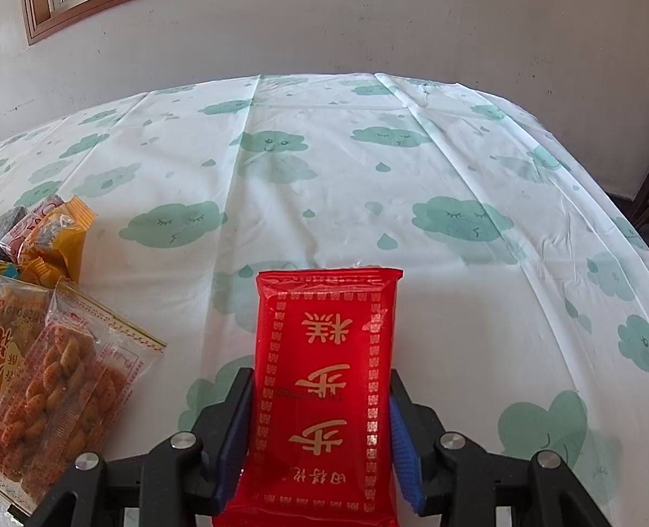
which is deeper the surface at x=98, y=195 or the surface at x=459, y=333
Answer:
the surface at x=98, y=195
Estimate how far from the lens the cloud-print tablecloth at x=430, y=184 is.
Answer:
about 23.0 cm
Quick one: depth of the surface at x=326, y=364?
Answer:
about 11.0 cm
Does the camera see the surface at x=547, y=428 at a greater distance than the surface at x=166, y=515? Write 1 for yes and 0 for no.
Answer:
1
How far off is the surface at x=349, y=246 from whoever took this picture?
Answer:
about 18.1 cm
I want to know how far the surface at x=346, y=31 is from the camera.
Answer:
about 89.1 cm
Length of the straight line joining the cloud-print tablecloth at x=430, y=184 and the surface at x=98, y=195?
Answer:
about 25.6 cm
